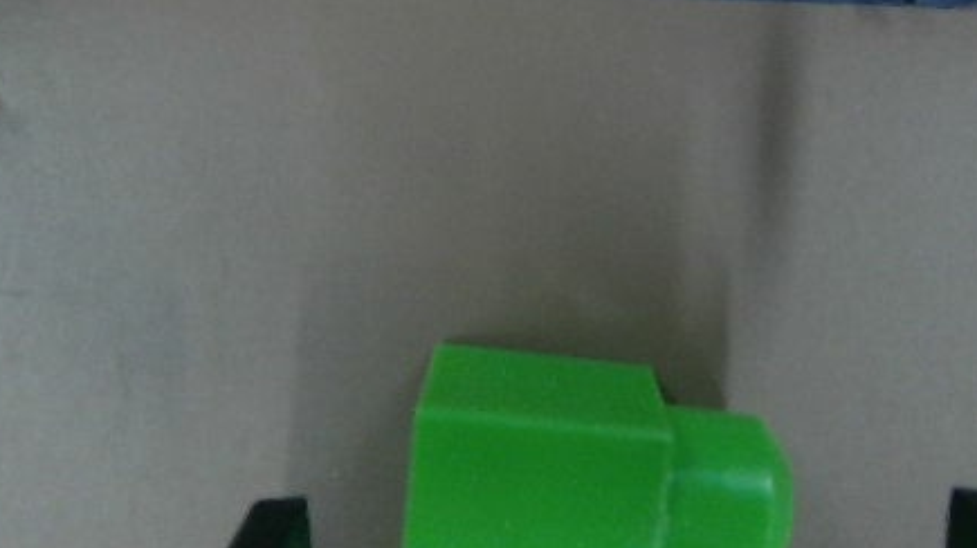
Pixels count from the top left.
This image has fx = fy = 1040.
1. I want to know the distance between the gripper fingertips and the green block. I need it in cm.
Roughly 1.5 centimeters
